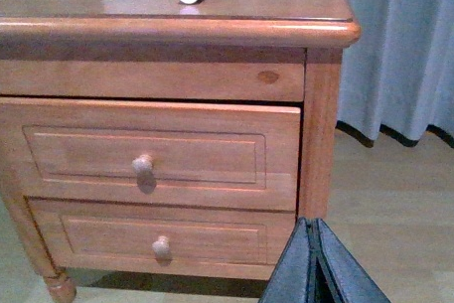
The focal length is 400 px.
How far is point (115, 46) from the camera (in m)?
0.427
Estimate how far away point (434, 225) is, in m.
0.875
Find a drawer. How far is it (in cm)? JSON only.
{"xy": [212, 154], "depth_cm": 48.7}
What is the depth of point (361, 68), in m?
1.056
